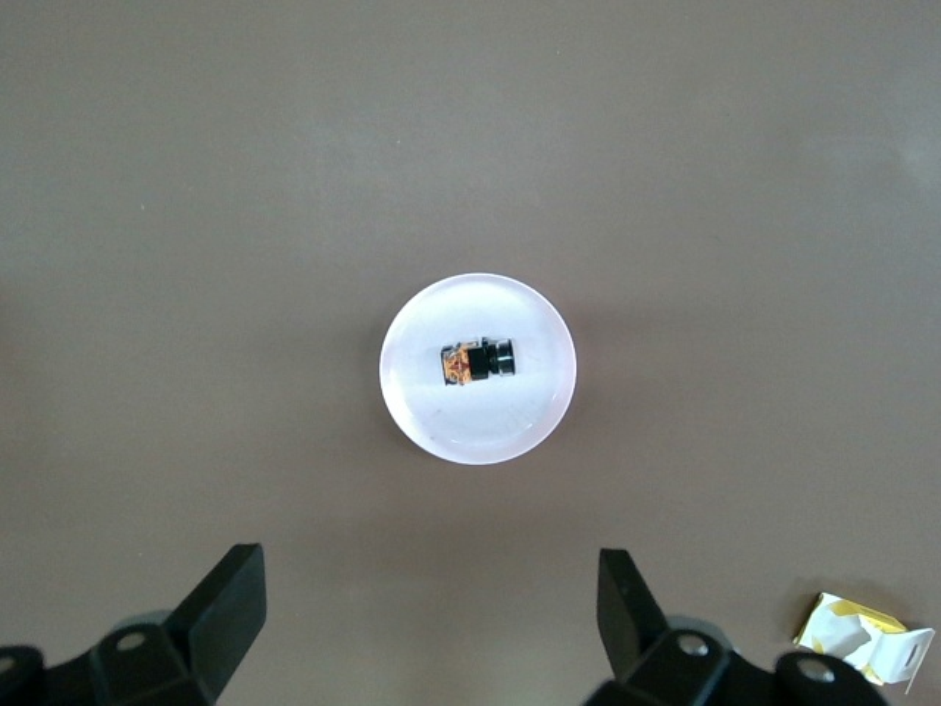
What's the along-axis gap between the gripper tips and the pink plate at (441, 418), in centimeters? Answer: I'd say 39.2 cm.
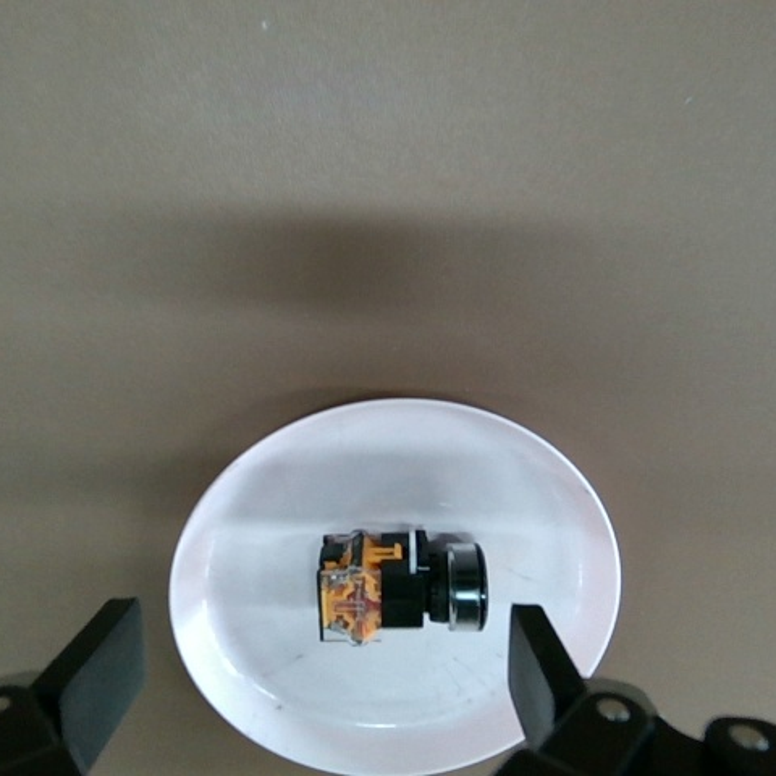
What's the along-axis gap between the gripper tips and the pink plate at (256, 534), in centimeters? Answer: I'd say 9.5 cm.
